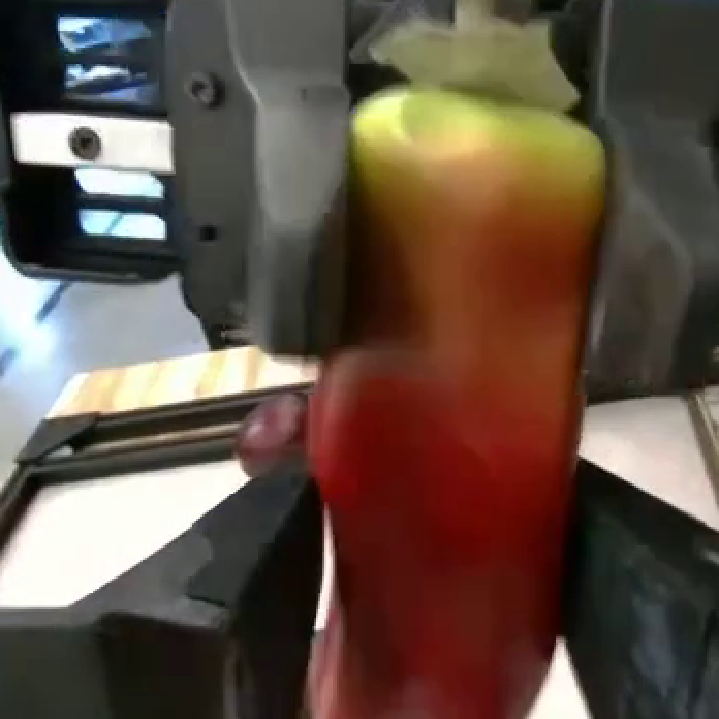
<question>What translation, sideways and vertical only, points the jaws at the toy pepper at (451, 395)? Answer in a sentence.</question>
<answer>Correction is 0 millimeters right and 25 millimeters up.</answer>
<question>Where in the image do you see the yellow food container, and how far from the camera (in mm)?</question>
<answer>I don't see a yellow food container.</answer>
